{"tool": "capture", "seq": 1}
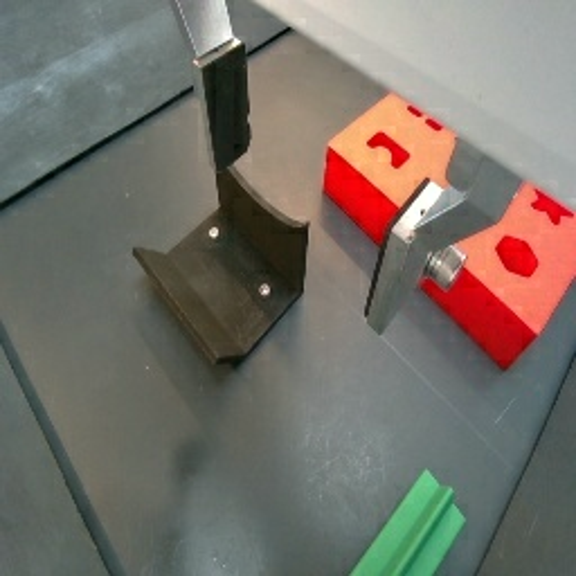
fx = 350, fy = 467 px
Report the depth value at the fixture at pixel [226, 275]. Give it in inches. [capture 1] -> 13.5 in
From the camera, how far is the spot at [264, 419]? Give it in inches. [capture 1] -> 11.4 in
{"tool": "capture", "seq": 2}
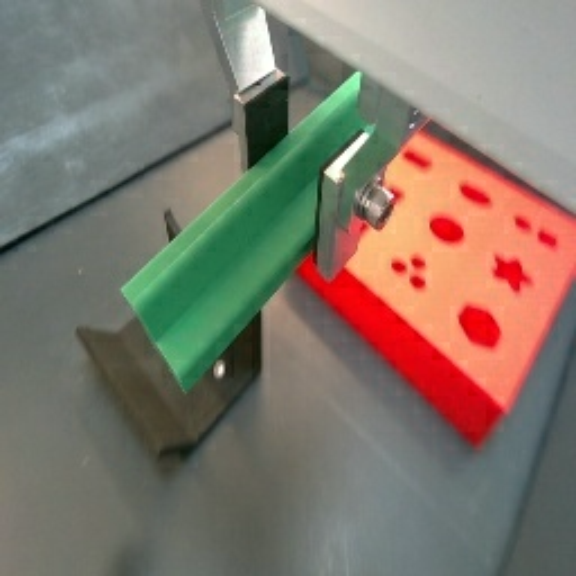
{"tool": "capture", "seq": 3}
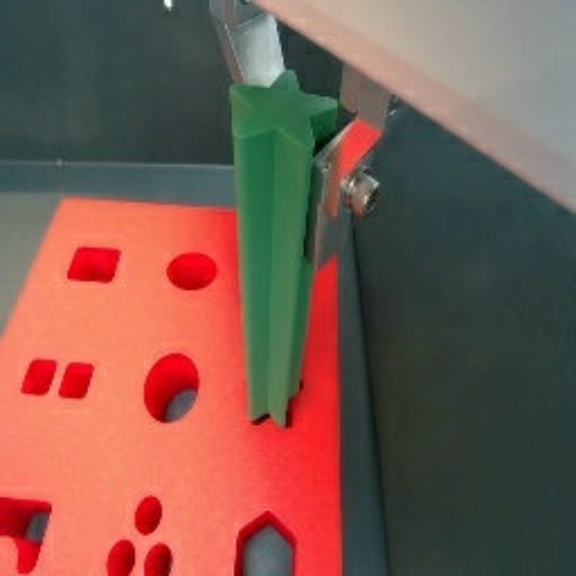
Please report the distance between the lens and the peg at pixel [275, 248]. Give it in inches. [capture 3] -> 5.7 in
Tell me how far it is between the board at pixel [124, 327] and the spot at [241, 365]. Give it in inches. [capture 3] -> 3.3 in
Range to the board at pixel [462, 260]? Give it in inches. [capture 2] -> 13.3 in
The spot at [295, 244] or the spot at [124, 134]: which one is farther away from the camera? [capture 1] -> the spot at [124, 134]
